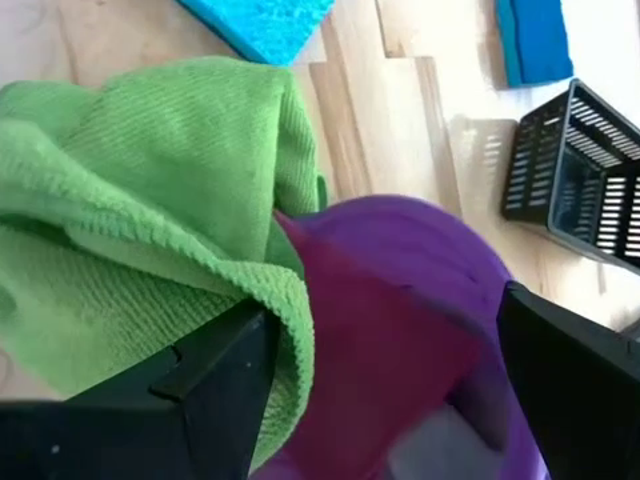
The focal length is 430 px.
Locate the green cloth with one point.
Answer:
(132,200)

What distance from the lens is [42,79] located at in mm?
199

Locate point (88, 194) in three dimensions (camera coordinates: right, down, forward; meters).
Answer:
(-0.064, -0.013, 0.125)

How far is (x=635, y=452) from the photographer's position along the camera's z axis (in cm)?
5.8

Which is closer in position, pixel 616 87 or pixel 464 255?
pixel 464 255

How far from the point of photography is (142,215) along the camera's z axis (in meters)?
0.119

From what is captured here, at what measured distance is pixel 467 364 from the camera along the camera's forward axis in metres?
0.170

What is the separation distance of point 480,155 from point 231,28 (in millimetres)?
199

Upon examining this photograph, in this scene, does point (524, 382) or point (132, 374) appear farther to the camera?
point (524, 382)

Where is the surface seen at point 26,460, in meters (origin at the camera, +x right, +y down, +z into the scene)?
(-0.025, 0.019, 0.039)

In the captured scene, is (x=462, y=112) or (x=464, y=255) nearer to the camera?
(x=464, y=255)

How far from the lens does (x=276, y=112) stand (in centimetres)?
17.4

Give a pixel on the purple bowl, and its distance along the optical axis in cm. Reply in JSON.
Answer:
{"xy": [427, 246], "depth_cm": 17.8}

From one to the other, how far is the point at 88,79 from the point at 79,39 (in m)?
0.018

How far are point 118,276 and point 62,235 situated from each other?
2.4cm

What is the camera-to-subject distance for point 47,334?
0.517 ft

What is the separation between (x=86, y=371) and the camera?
154 mm

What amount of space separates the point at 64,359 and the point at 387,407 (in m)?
0.120

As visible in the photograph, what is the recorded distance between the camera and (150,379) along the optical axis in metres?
0.065
